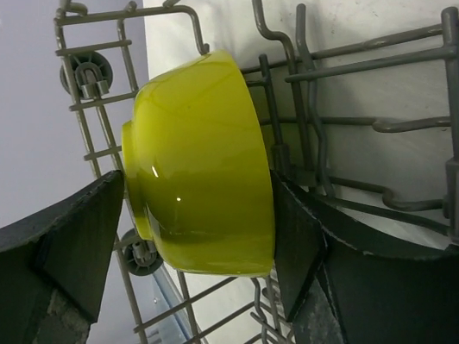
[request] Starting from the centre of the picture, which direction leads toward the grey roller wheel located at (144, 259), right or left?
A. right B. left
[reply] B.
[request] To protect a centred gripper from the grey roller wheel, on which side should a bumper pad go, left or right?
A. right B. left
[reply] B.
